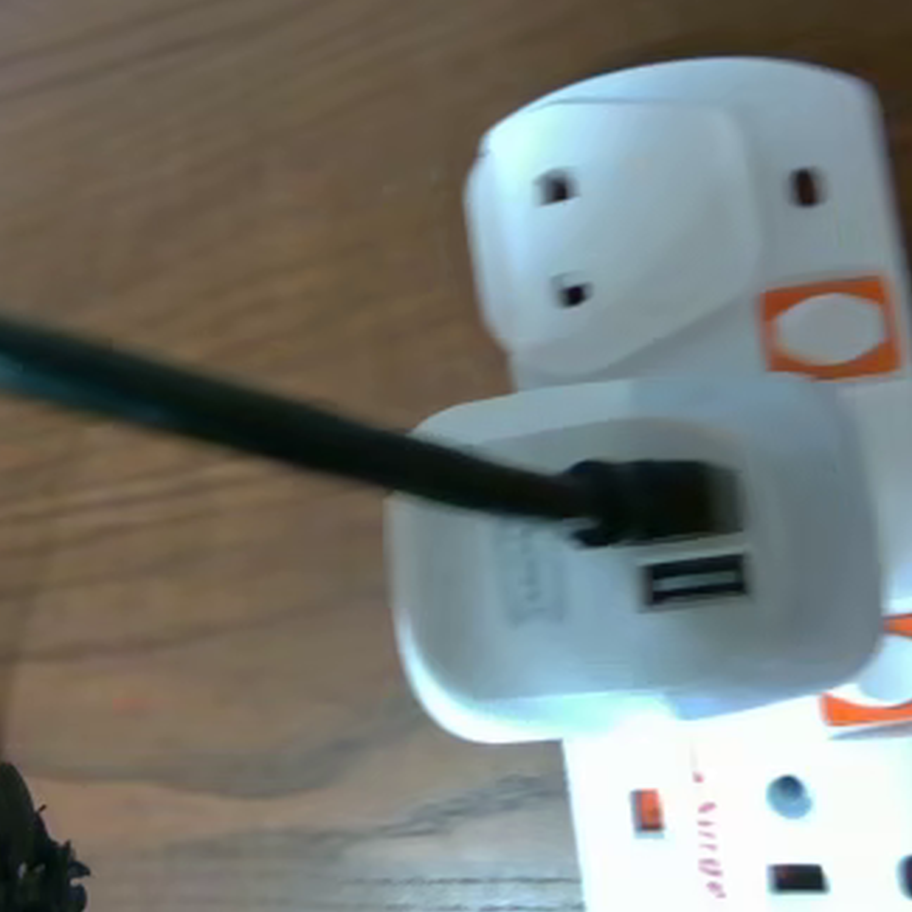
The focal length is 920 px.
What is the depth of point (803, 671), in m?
0.117
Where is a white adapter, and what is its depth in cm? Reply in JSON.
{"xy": [564, 637], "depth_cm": 12.4}
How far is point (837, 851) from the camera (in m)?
0.144
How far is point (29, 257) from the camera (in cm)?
23.2
